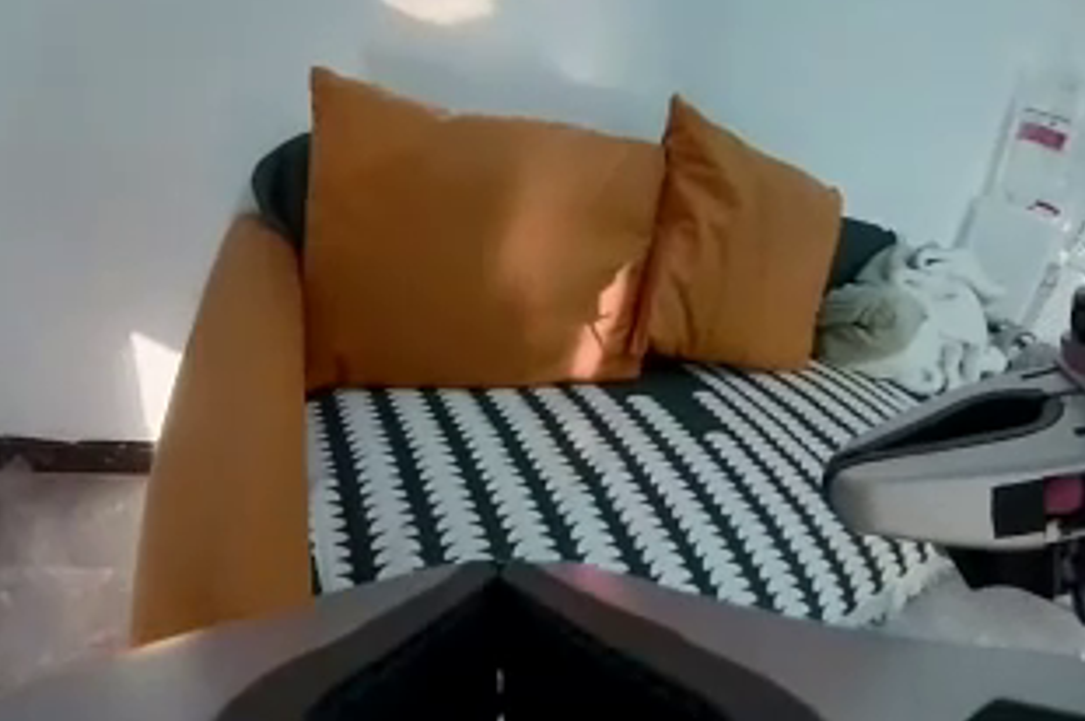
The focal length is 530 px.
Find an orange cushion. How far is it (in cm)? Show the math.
Location: (470, 253)
Opposite edges: (474, 384), (486, 118)
Apparent size = √((486 − 474)² + (384 − 118)²) = 266 px
Actual size ≈ 32.4 cm
Distance = focal length × actual size / apparent size = 530 × 32.4 / 266 = 64.6 cm
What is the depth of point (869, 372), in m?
0.950
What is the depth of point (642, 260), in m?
0.705
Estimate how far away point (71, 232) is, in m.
0.572
